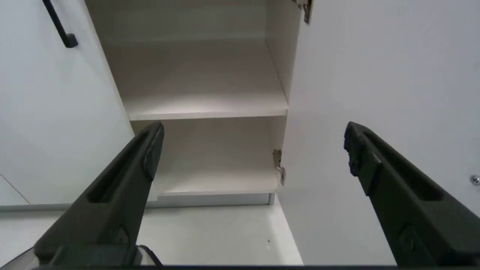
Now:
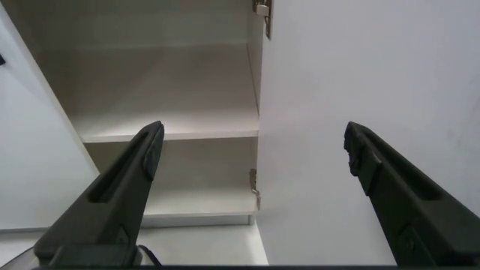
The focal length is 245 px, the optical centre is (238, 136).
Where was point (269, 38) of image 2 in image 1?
[308, 23]
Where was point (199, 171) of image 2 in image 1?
[222, 154]
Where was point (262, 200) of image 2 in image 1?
[286, 176]
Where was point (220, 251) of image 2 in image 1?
[242, 228]
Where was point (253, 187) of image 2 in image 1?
[278, 165]
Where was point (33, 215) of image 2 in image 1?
[71, 193]
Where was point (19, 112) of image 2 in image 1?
[79, 90]
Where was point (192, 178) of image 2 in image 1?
[216, 161]
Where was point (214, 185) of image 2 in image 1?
[238, 166]
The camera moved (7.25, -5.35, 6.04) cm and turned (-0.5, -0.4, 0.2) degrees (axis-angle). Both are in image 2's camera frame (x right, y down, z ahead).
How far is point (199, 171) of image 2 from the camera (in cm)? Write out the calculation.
In image 1: (222, 154)
Lens distortion: small
Corrected for the turn = (222, 154) rotated by (0.5, 0.4, -0.2) degrees = (224, 152)
Parallax in x = 224 - 199 = 25 px
Pixels from centre = 224 - 238 = -14 px
Depth = (focal length * move right - pixels from centre * move ahead) / parallax = (245 * 7.25 - (-14) * 6.04) / 25 = (1776.25 - (-84.56)) / 25 = 1860.81 / 25 = 74.4 cm
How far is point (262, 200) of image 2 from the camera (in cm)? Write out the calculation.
In image 1: (286, 176)
Lens distortion: small
Corrected for the turn = (286, 176) rotated by (0.5, 0.4, -0.2) degrees = (288, 174)
Parallax in x = 288 - 262 = 26 px
Pixels from centre = 288 - 238 = 50 px
Depth = (focal length * move right - pixels from centre * move ahead) / parallax = (245 * 7.25 - 50 * 6.04) / 26 = (1776.25 - 302) / 26 = 1474.25 / 26 = 56.7 cm
